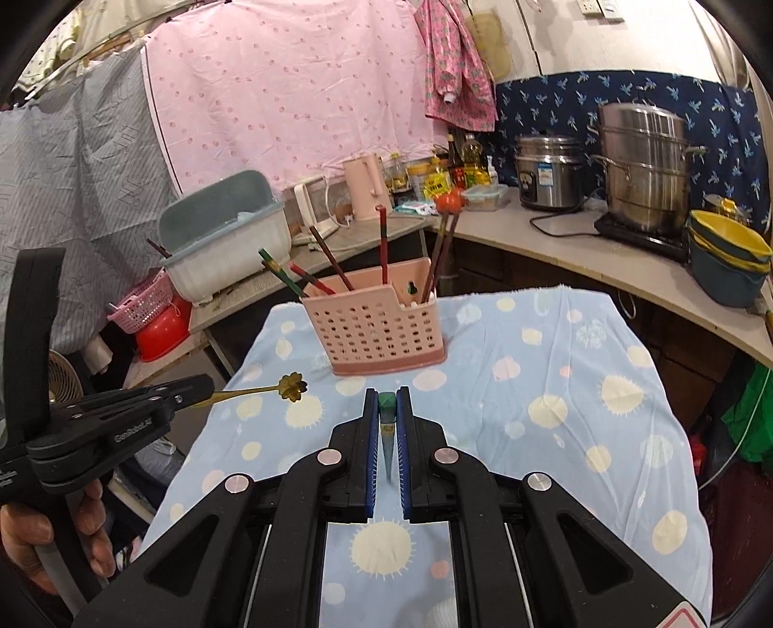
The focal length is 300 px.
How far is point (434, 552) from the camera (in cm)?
22.4
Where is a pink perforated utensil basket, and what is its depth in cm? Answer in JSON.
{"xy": [368, 330], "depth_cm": 41.9}
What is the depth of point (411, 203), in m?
1.104
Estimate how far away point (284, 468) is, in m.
0.344
